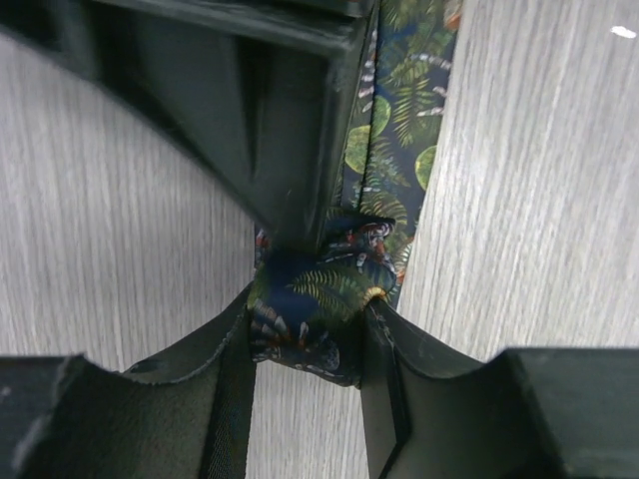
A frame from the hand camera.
* **depth at pixel [455, 196]:** 15.6 cm.
* **real distance pixel [561, 21] to the flat strip at pixel [399, 110]:** 6.7 cm.
* **viewer distance to the flat strip at pixel [399, 110]:** 13.8 cm.
* **distance camera to pixel [561, 21]:** 13.9 cm.
* **pixel [263, 244] to pixel [531, 327] straight line:** 12.3 cm.
* **pixel [331, 401] z distance from camera:** 18.0 cm.
